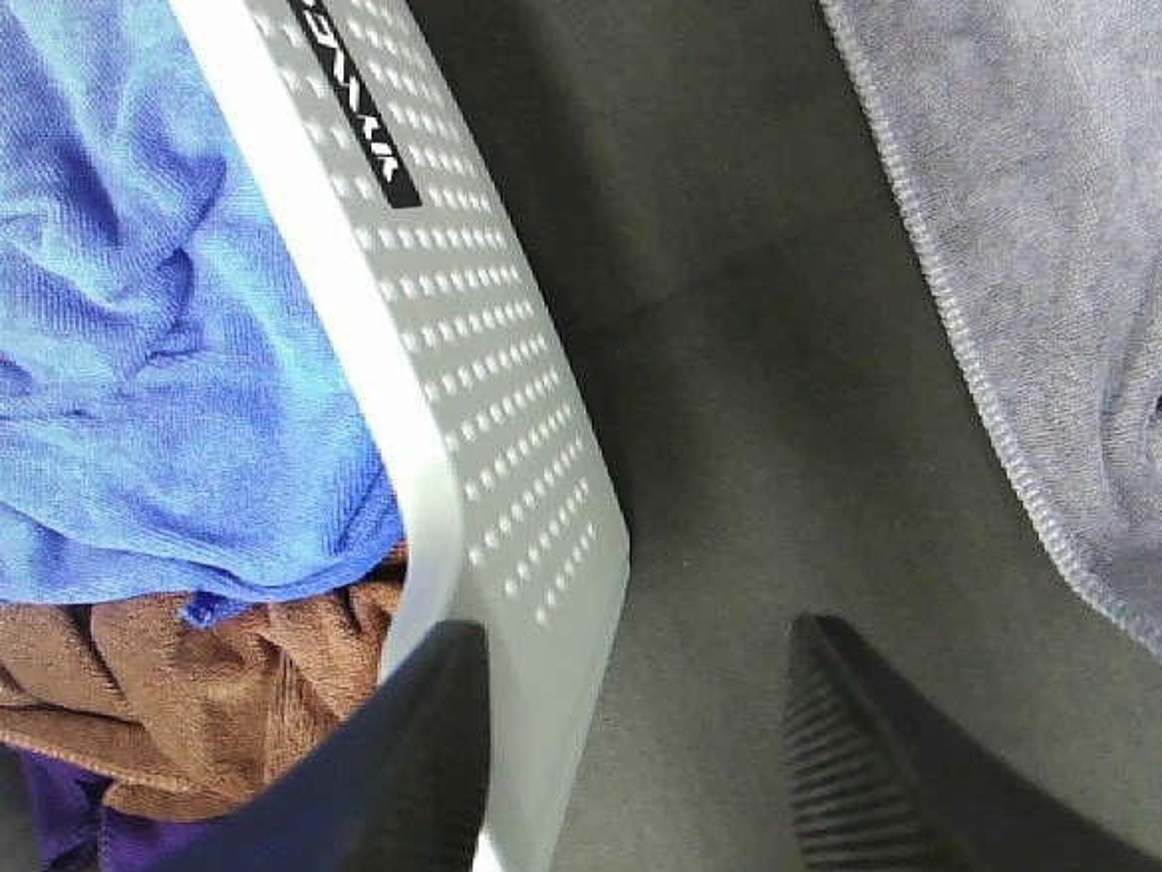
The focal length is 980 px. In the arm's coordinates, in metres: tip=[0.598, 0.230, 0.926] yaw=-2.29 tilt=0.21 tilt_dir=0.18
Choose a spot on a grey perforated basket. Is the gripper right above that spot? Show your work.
Grey perforated basket: at (342, 114)
Going straight down, the gripper lands at: (724, 397)
Gap right in the picture ≈ -0.066 m
Gap up in the picture ≈ 0.072 m
Picture right, in the arm's axes = (cos(yaw), sin(yaw)) = (cos(-2.29), sin(-2.29)) = (-0.659, -0.752)
Picture up, in the arm's axes = (-sin(yaw), cos(yaw)) = (0.752, -0.659)
Move = gap right × picture right + gap up × picture up = -0.066 × (-0.659, -0.752) + 0.072 × (0.752, -0.659) = (0.098, 0.002) m
New position = tip + move = (0.598, 0.230) + (0.098, 0.002) = (0.696, 0.232) m
Distance to move = √(0.098² + 0.002²) = 0.098 m
Lined up (within 0.02 m)? 0.098 ≥ 0.02, so no
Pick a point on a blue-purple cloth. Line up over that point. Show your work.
Blue-purple cloth: at (82, 833)
Going straight down, the gripper lands at: (724, 397)
Gap right in the picture ≈ -0.200 m
Gap up in the picture ≈ -0.147 m
Picture right, in the arm's axes = (cos(yaw), sin(yaw)) = (cos(-2.29), sin(-2.29)) = (-0.659, -0.752)
Picture up, in the arm's axes = (-sin(yaw), cos(yaw)) = (0.752, -0.659)
Move = gap right × picture right + gap up × picture up = -0.200 × (-0.659, -0.752) + (-0.147) × (0.752, -0.659) = (0.021, 0.247) m
New position = tip + move = (0.598, 0.230) + (0.021, 0.247) = (0.619, 0.477) m
Distance to move = √(0.021² + 0.247²) = 0.248 m
Lined up before moving (within 0.02 m)? 0.248 ≥ 0.02, so no
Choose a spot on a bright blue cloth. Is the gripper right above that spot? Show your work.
Bright blue cloth: at (187, 447)
Going straight down, the gripper lands at: (724, 397)
Gap right in the picture ≈ -0.142 m
Gap up in the picture ≈ -0.010 m
Picture right, in the arm's axes = (cos(yaw), sin(yaw)) = (cos(-2.29), sin(-2.29)) = (-0.659, -0.752)
Picture up, in the arm's axes = (-sin(yaw), cos(yaw)) = (0.752, -0.659)
Move = gap right × picture right + gap up × picture up = -0.142 × (-0.659, -0.752) + (-0.010) × (0.752, -0.659) = (0.086, 0.113) m
New position = tip + move = (0.598, 0.230) + (0.086, 0.113) = (0.684, 0.343) m
Distance to move = √(0.086² + 0.113²) = 0.142 m
Lined up (within 0.02 m)? 0.142 ≥ 0.02, so no
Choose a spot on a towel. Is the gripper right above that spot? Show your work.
Towel: at (1075, 147)
Going straight down, the gripper lands at: (724, 397)
Gap right in the picture ≈ 0.095 m
Gap up in the picture ≈ 0.077 m
Picture right, in the arm's axes = (cos(yaw), sin(yaw)) = (cos(-2.29), sin(-2.29)) = (-0.659, -0.752)
Picture up, in the arm's axes = (-sin(yaw), cos(yaw)) = (0.752, -0.659)
Move = gap right × picture right + gap up × picture up = 0.095 × (-0.659, -0.752) + 0.077 × (0.752, -0.659) = (-0.005, -0.122) m
New position = tip + move = (0.598, 0.230) + (-0.005, -0.122) = (0.593, 0.108) m
Distance to move = √((-0.005)² + (-0.122)²) = 0.122 m
Lined up (within 0.02 m)? 0.122 ≥ 0.02, so no
